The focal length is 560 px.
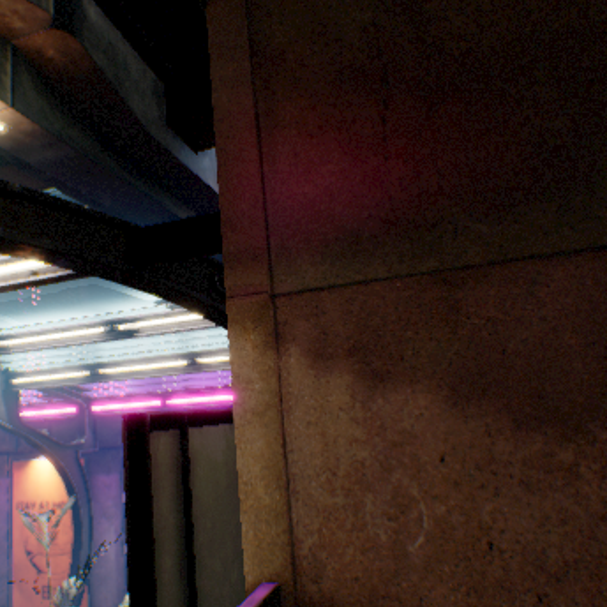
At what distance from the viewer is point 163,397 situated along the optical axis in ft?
47.3

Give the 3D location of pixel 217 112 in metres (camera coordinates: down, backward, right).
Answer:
(-0.90, -2.66, -0.42)

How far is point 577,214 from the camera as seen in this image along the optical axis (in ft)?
7.26

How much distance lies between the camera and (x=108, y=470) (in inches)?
611

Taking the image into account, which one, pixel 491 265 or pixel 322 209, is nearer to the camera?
pixel 491 265

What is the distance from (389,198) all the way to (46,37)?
41.1 feet

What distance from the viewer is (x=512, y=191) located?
2282 mm

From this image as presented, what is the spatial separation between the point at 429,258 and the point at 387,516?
1012mm

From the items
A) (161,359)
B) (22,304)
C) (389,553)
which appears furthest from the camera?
(22,304)

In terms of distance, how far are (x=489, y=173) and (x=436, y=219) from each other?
0.26 m

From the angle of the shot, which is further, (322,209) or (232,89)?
(232,89)

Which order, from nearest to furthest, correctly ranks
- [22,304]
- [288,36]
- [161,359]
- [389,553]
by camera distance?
[389,553], [288,36], [161,359], [22,304]

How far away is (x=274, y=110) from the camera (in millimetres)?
2590

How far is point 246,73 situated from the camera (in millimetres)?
2656

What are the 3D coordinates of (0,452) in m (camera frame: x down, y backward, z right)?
(4.69, -16.56, -9.55)

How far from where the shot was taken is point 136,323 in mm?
8234

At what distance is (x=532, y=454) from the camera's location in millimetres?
2120

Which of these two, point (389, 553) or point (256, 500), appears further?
point (256, 500)

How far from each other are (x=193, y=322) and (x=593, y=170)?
651 cm

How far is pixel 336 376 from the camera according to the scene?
7.65 feet

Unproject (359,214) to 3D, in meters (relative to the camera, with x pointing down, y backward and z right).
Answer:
(-0.37, -2.42, 0.21)

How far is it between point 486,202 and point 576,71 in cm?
58

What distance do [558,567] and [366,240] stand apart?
1.36 meters
